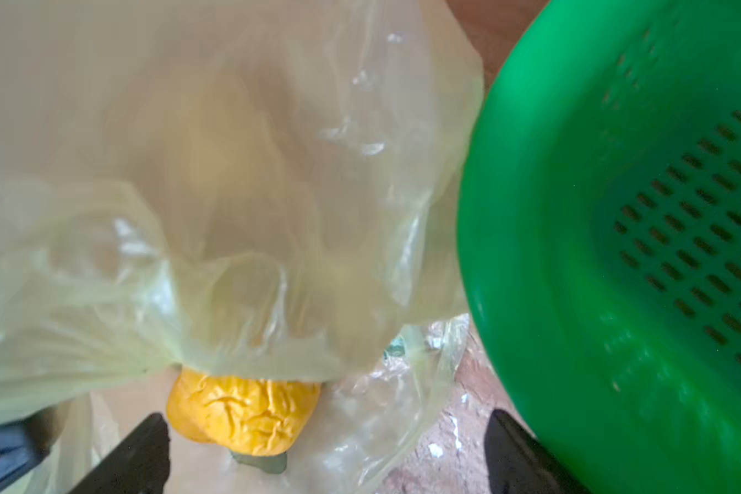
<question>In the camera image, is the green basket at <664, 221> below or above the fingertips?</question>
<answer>Above</answer>
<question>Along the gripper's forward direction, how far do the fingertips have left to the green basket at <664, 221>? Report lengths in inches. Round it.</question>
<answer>3 inches</answer>
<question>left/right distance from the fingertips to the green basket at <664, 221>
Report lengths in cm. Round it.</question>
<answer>Right 13 centimetres</answer>
